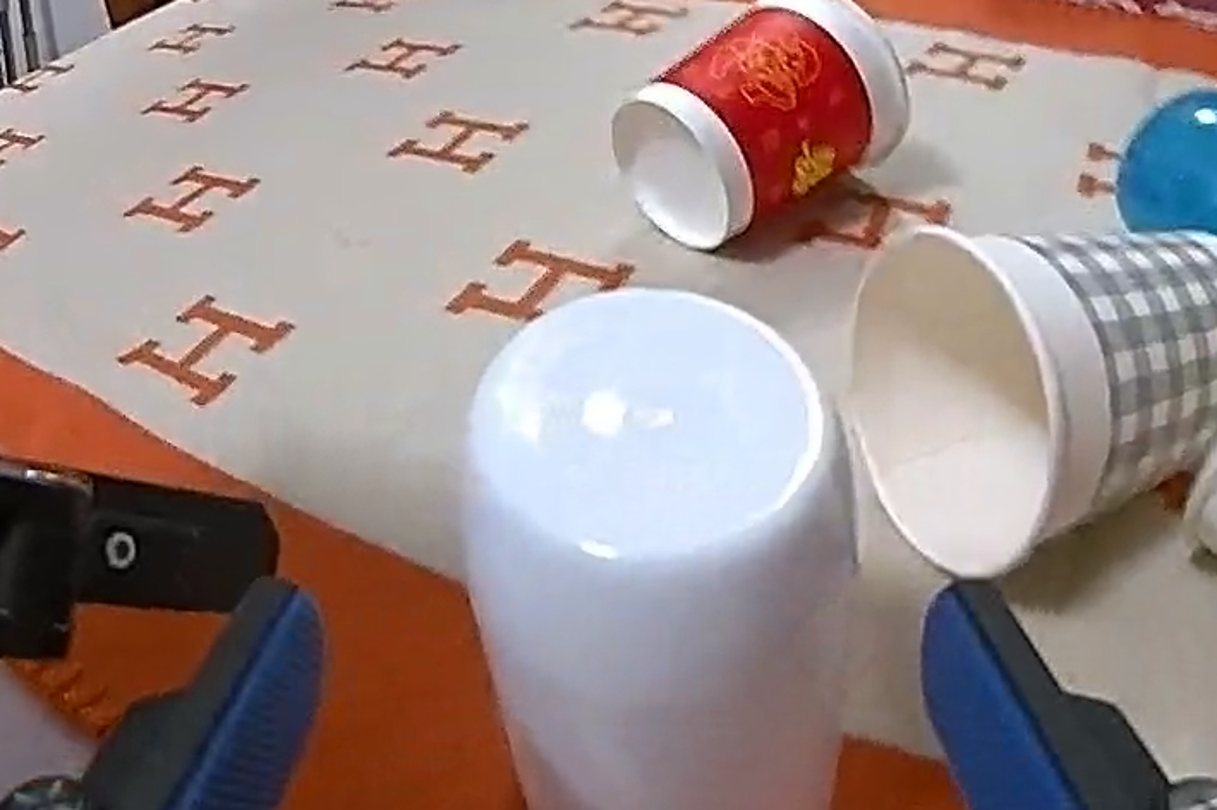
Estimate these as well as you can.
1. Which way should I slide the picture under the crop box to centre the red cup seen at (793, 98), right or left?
Left.
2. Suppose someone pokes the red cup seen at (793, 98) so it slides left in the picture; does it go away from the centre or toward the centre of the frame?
Toward the centre.
